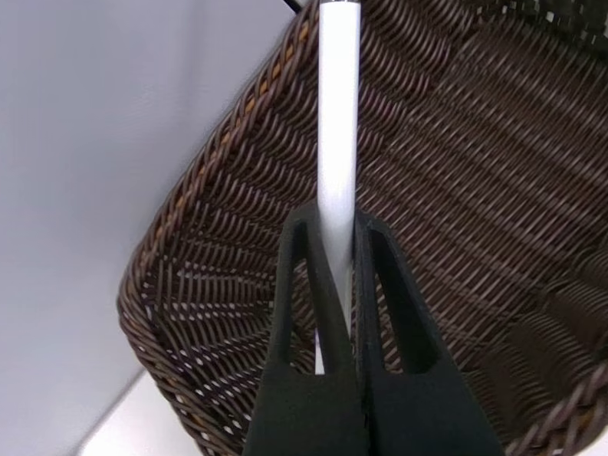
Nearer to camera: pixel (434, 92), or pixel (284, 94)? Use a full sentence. Of pixel (434, 92) and pixel (284, 94), the camera is closer to pixel (284, 94).
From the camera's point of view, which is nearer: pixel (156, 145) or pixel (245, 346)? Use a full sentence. Of pixel (156, 145) and pixel (245, 346), the lower depth value goes to pixel (156, 145).
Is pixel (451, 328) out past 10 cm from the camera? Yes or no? Yes
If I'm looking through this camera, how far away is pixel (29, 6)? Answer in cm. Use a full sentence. From where the picture was taken, pixel (29, 6) is about 16.5 cm away.
